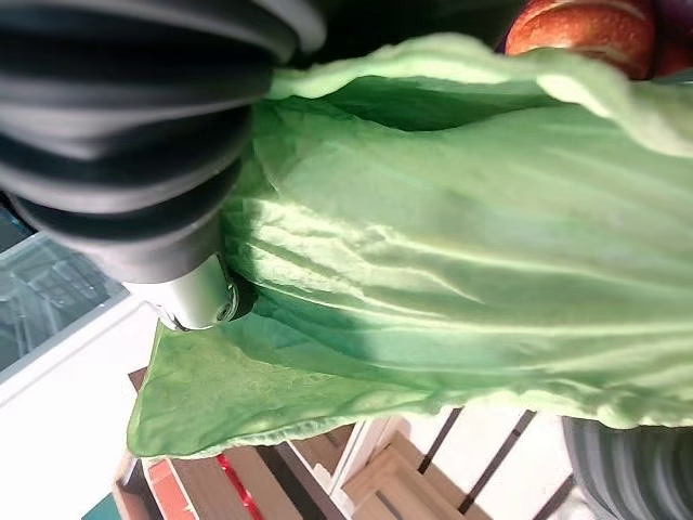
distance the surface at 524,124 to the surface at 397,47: 1.2 inches
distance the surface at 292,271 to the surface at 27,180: 2.2 inches
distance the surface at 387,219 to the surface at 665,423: 3.5 inches
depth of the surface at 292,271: 3.6 inches
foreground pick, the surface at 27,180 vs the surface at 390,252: the surface at 27,180
